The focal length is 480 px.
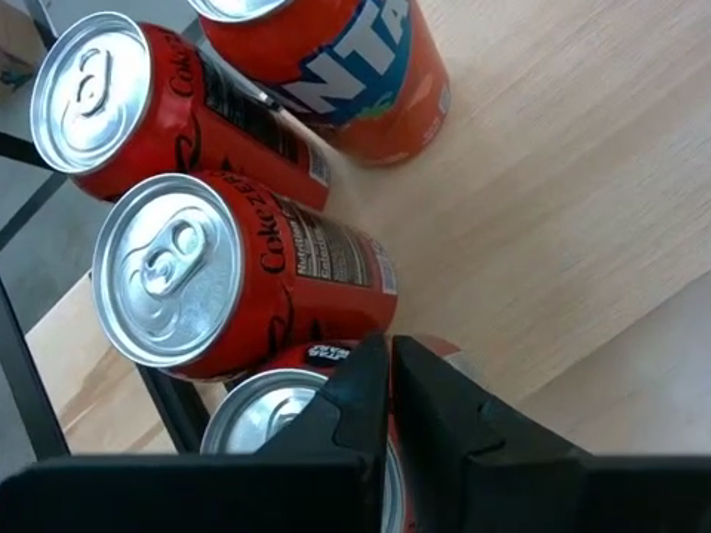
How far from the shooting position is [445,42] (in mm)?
237

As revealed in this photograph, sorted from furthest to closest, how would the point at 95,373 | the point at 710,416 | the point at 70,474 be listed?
the point at 95,373 → the point at 710,416 → the point at 70,474

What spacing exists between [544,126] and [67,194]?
1782 mm

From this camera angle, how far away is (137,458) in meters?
0.034

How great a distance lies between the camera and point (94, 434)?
353 mm

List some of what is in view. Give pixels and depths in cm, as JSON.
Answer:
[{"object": "orange can", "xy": [341, 59], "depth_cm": 14.6}, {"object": "light plank floor", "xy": [578, 176], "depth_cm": 20.8}]

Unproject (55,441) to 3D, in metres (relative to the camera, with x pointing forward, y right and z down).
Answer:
(0.126, -0.081, 0.047)

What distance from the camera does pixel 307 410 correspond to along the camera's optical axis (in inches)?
2.69

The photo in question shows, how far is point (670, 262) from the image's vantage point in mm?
192

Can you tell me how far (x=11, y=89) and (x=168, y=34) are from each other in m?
2.112

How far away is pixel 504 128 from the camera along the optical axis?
0.728 feet

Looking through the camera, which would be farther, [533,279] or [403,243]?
[403,243]

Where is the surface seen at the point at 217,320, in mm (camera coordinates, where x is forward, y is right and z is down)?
(124, -36, 14)

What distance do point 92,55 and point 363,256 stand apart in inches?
4.56

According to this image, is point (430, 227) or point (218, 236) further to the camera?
point (430, 227)

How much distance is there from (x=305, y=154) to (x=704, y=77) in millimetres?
167

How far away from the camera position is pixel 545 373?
204mm

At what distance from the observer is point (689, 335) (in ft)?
0.733
